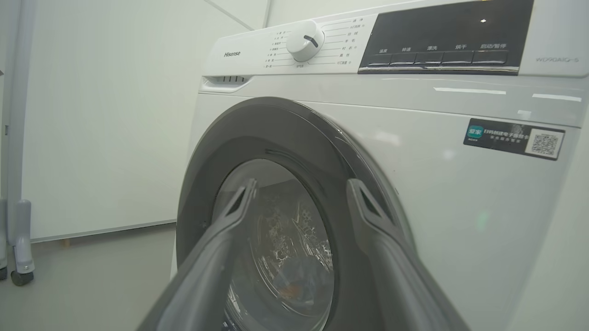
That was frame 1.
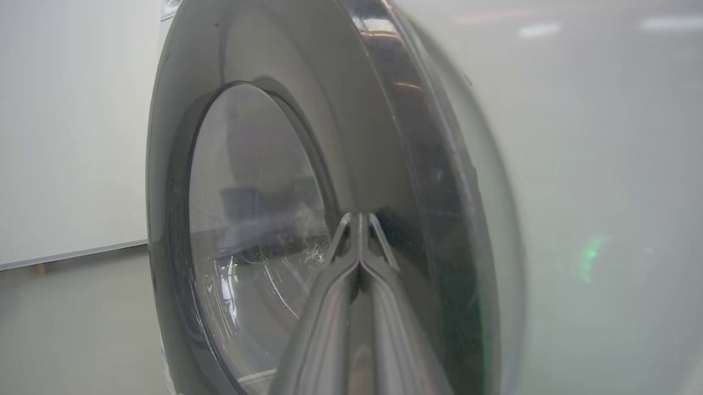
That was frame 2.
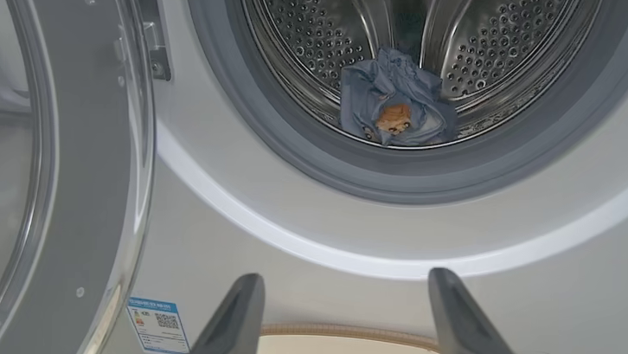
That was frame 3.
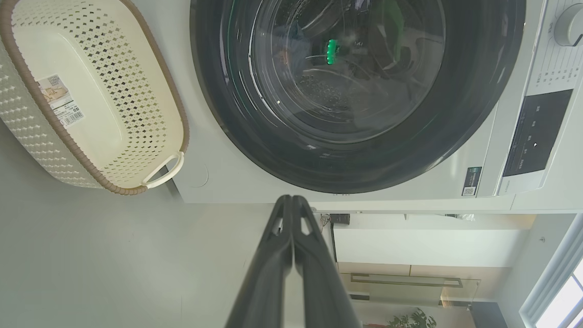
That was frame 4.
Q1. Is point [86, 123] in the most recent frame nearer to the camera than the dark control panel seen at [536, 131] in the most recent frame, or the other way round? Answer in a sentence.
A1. Looking at the dark control panel seen at [536, 131] in the most recent frame and point [86, 123] in the most recent frame, what sits nearer the lens is the dark control panel seen at [536, 131] in the most recent frame.

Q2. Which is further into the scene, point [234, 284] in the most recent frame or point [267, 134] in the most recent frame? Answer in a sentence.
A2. Of point [234, 284] in the most recent frame and point [267, 134] in the most recent frame, the one sitting further away is point [234, 284] in the most recent frame.

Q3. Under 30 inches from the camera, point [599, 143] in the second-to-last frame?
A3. yes

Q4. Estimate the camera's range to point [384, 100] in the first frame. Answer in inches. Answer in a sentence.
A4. Point [384, 100] in the first frame is at a depth of 8.6 inches.

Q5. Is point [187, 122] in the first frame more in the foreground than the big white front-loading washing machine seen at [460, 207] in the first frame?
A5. no

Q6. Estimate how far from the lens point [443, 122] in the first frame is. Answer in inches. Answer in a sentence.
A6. Measured from the camera, point [443, 122] in the first frame is 7.3 inches away.

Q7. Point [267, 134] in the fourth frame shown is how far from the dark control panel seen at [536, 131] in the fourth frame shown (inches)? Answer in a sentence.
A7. Taking depth into account, the dark control panel seen at [536, 131] in the fourth frame shown and point [267, 134] in the fourth frame shown are 16.0 inches apart.

